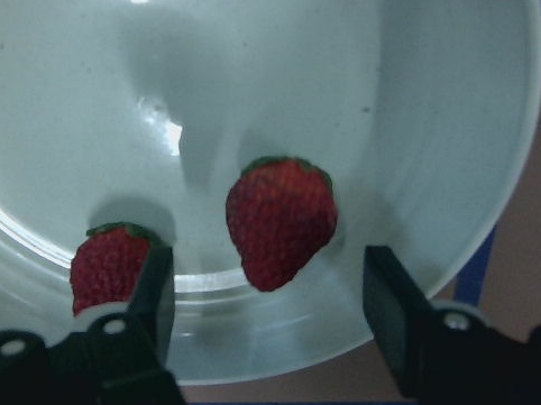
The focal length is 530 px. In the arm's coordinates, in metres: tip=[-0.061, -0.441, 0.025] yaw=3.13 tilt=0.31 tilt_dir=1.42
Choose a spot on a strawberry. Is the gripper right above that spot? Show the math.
Strawberry: pixel (282, 212)
Where the gripper would land: (270, 268)
Offset right in the image: about 0.004 m
Offset up in the image: about 0.018 m
Image right, in the arm's axes = (cos(yaw), sin(yaw)) = (cos(3.13), sin(3.13)) = (-1.000, 0.012)
Image up, in the arm's axes = (-sin(yaw), cos(yaw)) = (-0.012, -1.000)
Move = offset right * image right + offset up * image up = 0.004 * (-1.000, 0.012) + 0.018 * (-0.012, -1.000) = (-0.004, -0.018) m
Goal = tip + move = (-0.061, -0.441) + (-0.004, -0.018) = (-0.065, -0.459) m
Distance to move = sqrt((-0.004)^2 + (-0.018)^2) = 0.018 m
Lined up (within 0.02 m)? 0.018 < 0.02, so yes
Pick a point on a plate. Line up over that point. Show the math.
Plate: pixel (90, 48)
Where the gripper would land: (270, 268)
Offset right in the image: about -0.051 m
Offset up in the image: about 0.065 m
Image right, in the arm's axes = (cos(yaw), sin(yaw)) = (cos(3.13), sin(3.13)) = (-1.000, 0.012)
Image up, in the arm's axes = (-sin(yaw), cos(yaw)) = (-0.012, -1.000)
Move = offset right * image right + offset up * image up = -0.051 * (-1.000, 0.012) + 0.065 * (-0.012, -1.000) = (0.050, -0.066) m
Goal = tip + move = (-0.061, -0.441) + (0.050, -0.066) = (-0.011, -0.507) m
Distance to move = sqrt(0.050^2 + (-0.066)^2) = 0.083 m
Already lined up (within 0.02 m)? 0.083 >= 0.02, so no
